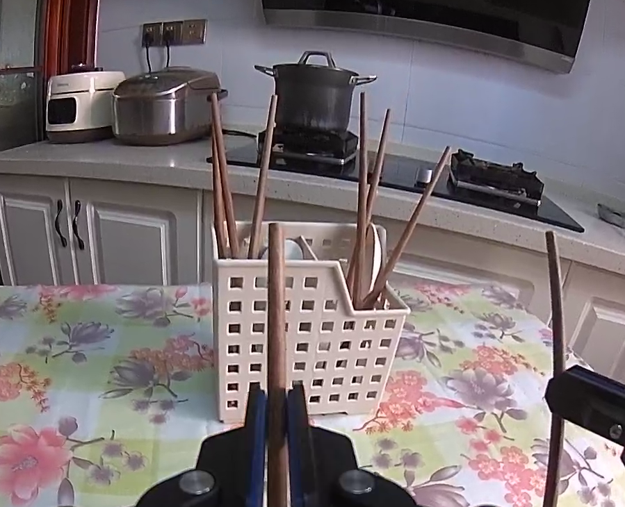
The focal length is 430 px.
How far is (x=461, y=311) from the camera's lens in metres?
0.576

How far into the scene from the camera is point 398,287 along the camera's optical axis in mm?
626

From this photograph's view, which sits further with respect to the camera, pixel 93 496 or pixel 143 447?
pixel 143 447

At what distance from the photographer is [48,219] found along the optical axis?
98.0cm

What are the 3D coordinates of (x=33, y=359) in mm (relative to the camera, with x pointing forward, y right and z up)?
(360, -282, -103)

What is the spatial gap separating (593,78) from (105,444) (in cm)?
146.6

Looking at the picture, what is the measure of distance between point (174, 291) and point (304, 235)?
0.245 m

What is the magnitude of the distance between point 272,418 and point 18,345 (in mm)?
408

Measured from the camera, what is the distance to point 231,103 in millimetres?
1355

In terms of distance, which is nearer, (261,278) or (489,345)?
(261,278)

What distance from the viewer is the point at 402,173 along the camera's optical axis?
0.933 metres

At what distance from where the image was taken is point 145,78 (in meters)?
1.040

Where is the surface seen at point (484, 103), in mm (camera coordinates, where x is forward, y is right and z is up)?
(1172, 521, 458)

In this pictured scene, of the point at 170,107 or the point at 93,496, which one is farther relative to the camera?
the point at 170,107

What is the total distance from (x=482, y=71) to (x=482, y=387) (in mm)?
1052

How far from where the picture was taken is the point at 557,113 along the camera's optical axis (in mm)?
1118

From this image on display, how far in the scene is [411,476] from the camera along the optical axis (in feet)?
0.970

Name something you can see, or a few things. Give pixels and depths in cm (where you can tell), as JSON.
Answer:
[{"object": "pot", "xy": [318, 90], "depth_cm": 93.5}, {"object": "upright brown chopstick", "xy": [277, 323]}, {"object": "rice cooker", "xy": [168, 104], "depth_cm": 103.4}, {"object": "kitchen counter", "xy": [112, 156], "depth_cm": 92.6}, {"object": "white perforated utensil holder", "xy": [307, 340], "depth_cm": 31.1}]
